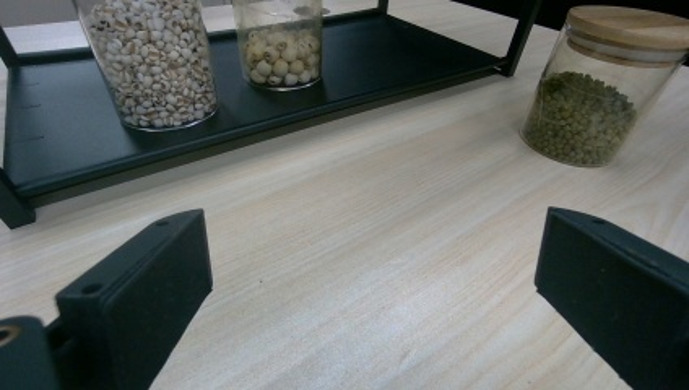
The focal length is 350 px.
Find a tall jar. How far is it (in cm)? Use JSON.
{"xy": [147, 36], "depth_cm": 18.3}
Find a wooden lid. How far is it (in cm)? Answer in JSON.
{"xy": [632, 28], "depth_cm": 18.3}
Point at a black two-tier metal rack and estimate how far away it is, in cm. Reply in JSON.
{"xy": [72, 151], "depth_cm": 19.7}
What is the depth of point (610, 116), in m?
0.205
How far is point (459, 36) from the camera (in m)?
0.435
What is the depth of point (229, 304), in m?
0.142
